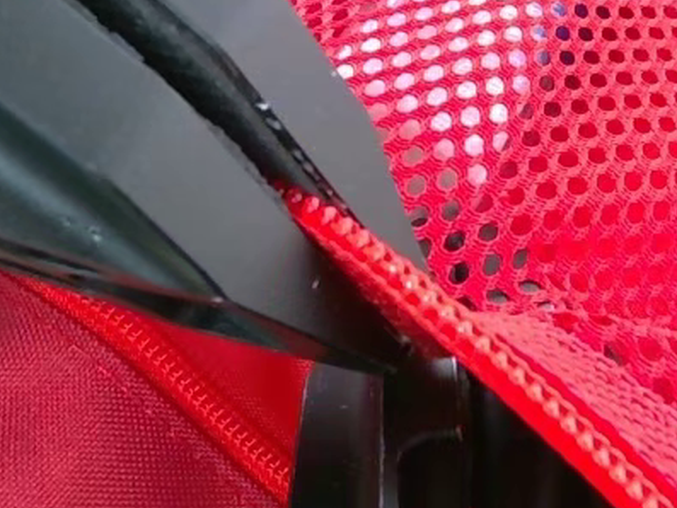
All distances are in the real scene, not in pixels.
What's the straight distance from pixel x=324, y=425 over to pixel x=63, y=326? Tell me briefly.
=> 72 mm
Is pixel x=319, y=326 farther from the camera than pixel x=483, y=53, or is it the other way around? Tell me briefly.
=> Pixel x=483, y=53 is deeper.
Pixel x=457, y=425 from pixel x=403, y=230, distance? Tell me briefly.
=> They're about 20 mm apart.
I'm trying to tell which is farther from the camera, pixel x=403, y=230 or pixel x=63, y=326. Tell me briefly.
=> Pixel x=63, y=326 is the more distant one.
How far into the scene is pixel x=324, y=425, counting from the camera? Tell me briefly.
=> Approximately 64 mm.
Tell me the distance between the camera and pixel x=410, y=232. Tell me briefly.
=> I'd estimate 67 mm.
